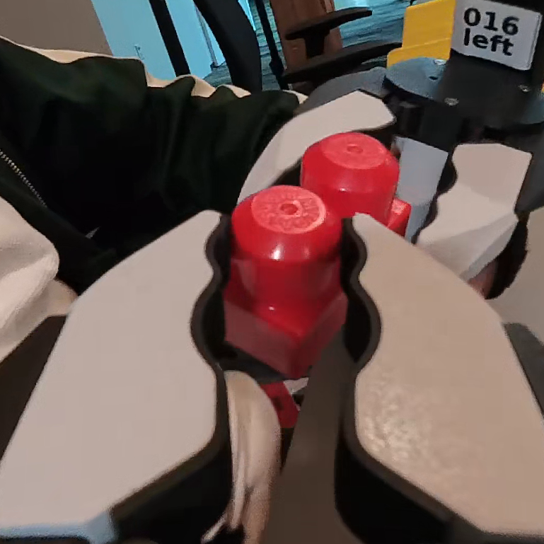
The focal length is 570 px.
I want to know how far the surface at (259, 392) is from the camera. (in cm)
=> 36.1 cm
Looking at this photo, what's the depth of the red block near (288, 272) in cm?
=> 12.9 cm
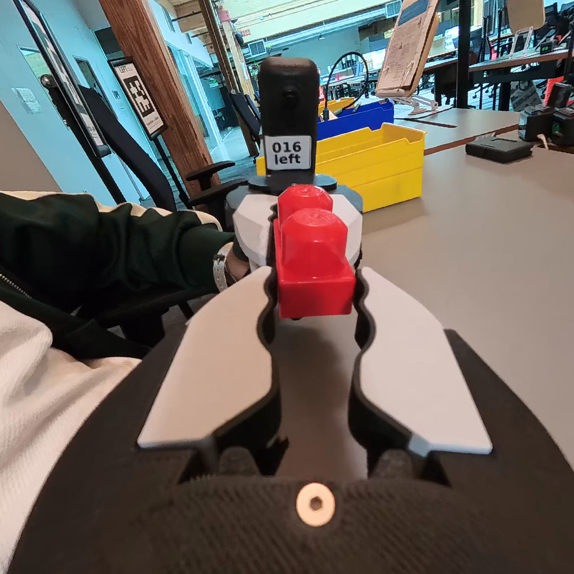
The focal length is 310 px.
I want to know how far the brick near (314, 270) is from the camera. (in cm)
=> 12.3 cm
Looking at this photo, what's the depth of the surface at (421, 117) in cm?
=> 110.2 cm
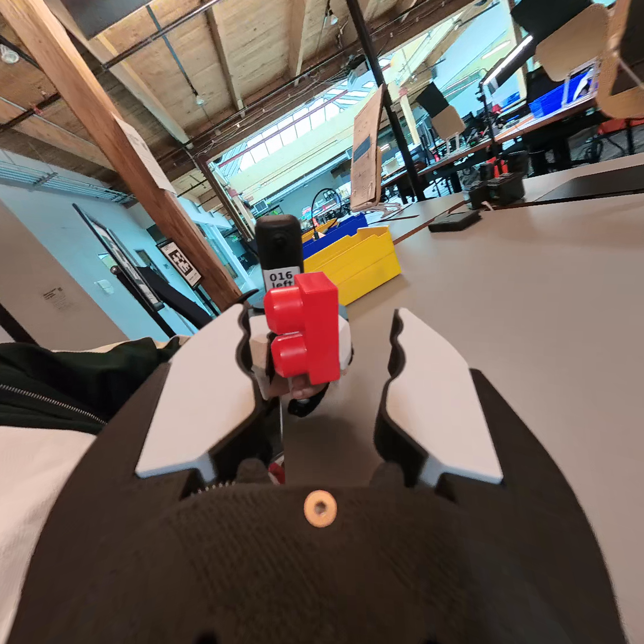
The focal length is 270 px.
I want to know how far the brick near (313, 327) is from the camera. (in cm)
=> 15.0 cm
Looking at this photo, what's the depth of the surface at (9, 511) in cm?
=> 20.1 cm
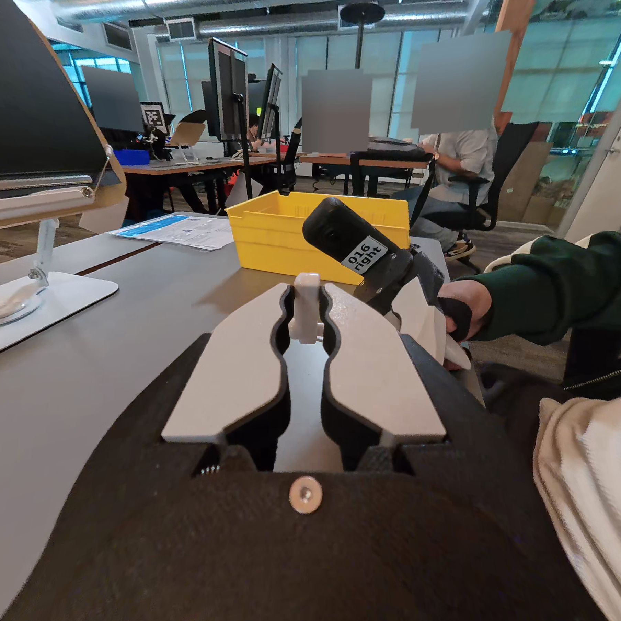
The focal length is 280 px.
I want to know how far the dark green sleeve near (559, 284) is from the camera. (in cm)
=> 28.4 cm
Looking at this photo, what's the depth of the yellow bin near (276, 241) in cm?
=> 44.1 cm
